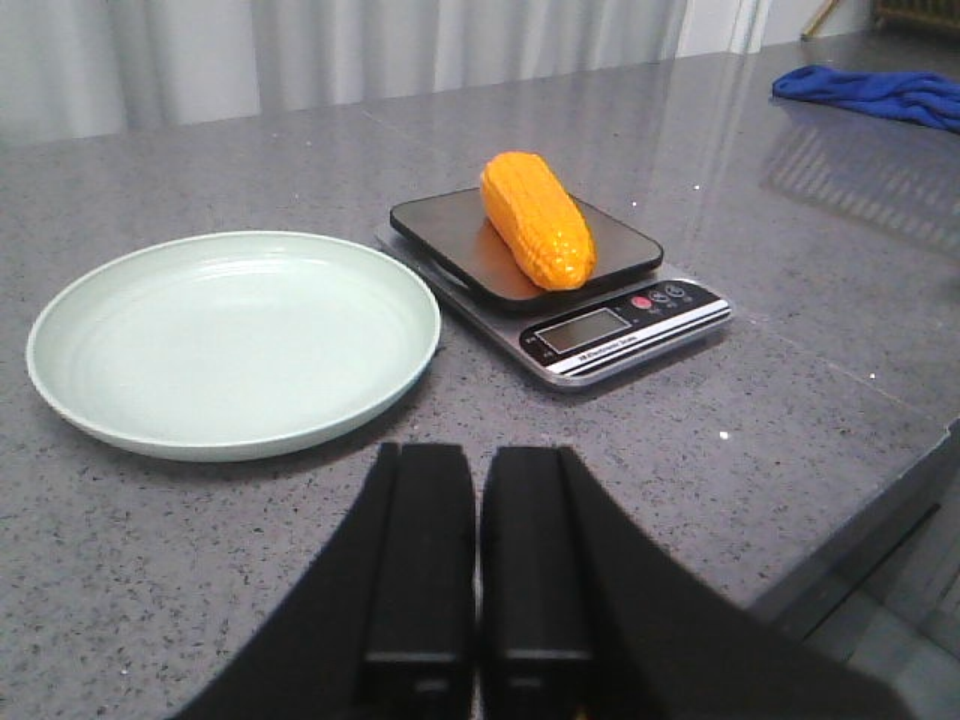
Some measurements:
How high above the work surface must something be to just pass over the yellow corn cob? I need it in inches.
about 2.9 inches
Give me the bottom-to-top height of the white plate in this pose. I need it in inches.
about 1.1 inches
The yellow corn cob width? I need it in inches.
about 1.8 inches
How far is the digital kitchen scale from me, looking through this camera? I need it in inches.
about 16.9 inches
